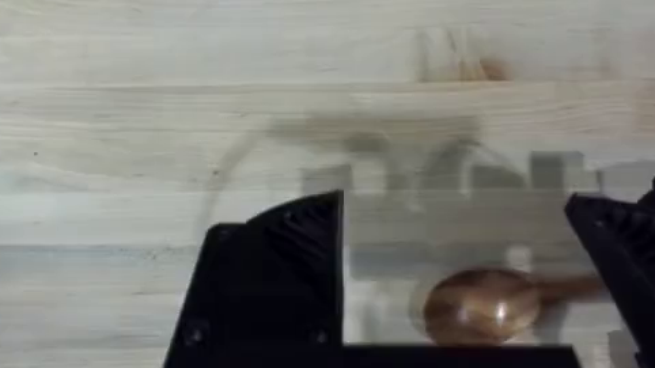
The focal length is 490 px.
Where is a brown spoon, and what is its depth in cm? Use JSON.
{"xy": [487, 303], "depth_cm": 40.0}
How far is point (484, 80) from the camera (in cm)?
42.3
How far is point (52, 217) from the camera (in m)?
0.438
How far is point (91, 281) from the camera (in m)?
0.438
